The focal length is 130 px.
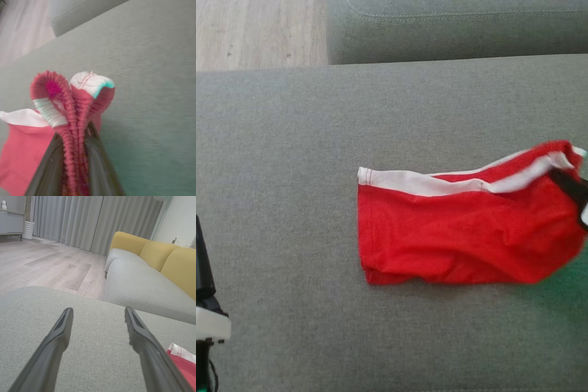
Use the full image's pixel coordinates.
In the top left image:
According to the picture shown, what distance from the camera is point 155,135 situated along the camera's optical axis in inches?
6.37

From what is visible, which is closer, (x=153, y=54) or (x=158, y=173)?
(x=158, y=173)

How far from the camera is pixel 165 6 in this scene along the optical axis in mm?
239

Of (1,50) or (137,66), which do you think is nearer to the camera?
(137,66)

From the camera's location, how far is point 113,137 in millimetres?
178

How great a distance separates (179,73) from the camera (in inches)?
7.07

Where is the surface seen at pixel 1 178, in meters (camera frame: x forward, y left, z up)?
(0.206, 0.174, -0.147)

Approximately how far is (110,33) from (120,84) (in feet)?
0.38

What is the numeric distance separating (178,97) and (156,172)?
87mm

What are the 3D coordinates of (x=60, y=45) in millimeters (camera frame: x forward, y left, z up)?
(328, 90, 129)

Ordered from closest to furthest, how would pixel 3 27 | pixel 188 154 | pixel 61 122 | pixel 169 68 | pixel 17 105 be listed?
pixel 61 122, pixel 188 154, pixel 169 68, pixel 17 105, pixel 3 27

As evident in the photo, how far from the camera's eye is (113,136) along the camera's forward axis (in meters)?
0.18

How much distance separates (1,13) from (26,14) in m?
1.13

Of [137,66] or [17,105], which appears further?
[17,105]

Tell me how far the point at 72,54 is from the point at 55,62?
0.05 meters

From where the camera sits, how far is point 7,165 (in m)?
0.22

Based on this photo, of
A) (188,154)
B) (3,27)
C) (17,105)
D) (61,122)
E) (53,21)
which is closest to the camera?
(61,122)

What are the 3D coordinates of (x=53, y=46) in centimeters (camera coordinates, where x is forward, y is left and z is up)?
(34.3, 11.6, 13.3)

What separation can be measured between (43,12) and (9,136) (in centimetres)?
153.4

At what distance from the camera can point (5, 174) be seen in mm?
209

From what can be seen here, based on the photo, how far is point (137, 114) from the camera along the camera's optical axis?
7.03 inches

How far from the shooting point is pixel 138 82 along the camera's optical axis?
0.20 meters

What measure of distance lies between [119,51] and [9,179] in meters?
0.29
